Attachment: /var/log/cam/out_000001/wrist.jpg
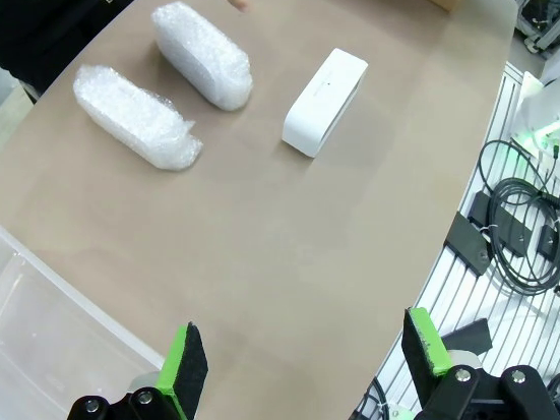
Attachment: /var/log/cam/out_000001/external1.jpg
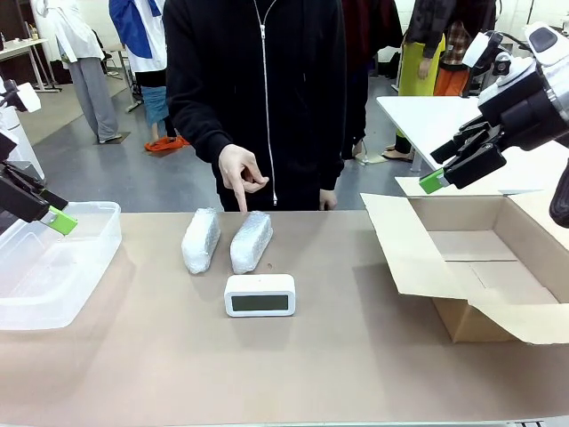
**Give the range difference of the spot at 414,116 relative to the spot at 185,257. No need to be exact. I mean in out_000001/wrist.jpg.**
Just about 80 mm.

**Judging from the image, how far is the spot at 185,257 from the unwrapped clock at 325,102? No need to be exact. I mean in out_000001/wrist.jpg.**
My estimate is 242 mm.

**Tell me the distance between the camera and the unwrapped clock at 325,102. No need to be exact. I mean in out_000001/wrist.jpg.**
It's about 407 mm away.

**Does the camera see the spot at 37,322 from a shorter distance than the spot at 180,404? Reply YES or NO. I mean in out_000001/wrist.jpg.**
NO

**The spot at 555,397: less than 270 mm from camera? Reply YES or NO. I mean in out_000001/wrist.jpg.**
NO

